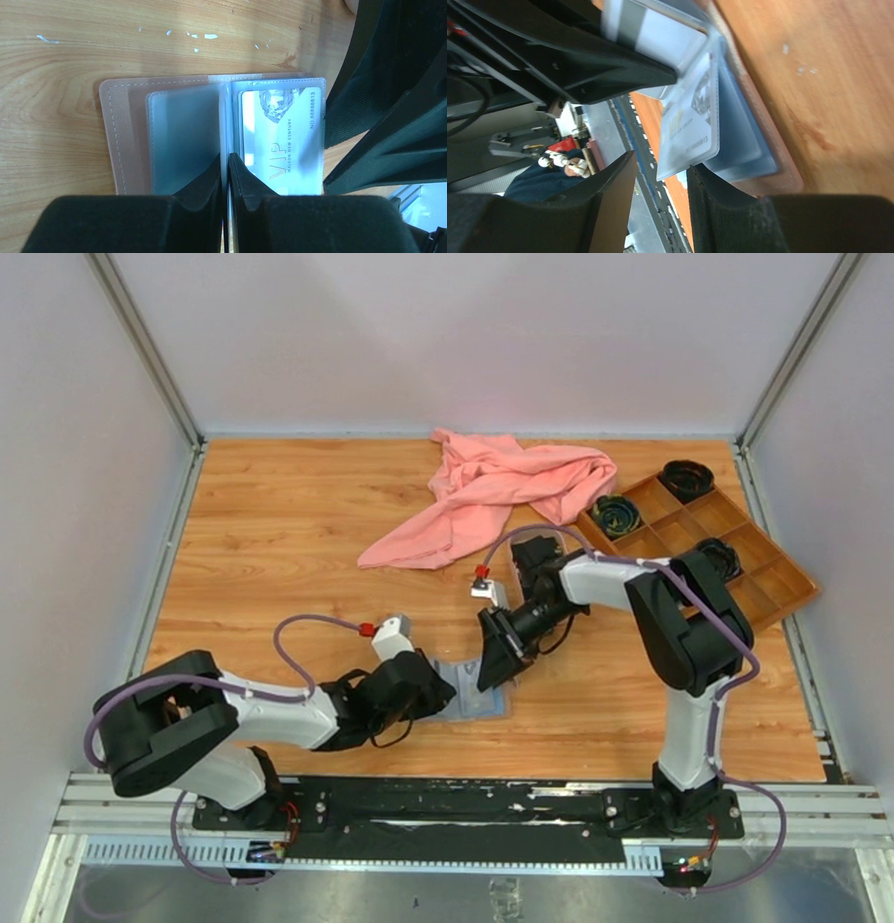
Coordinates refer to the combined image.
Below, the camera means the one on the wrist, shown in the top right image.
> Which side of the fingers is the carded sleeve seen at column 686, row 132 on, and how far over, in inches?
right 0.6
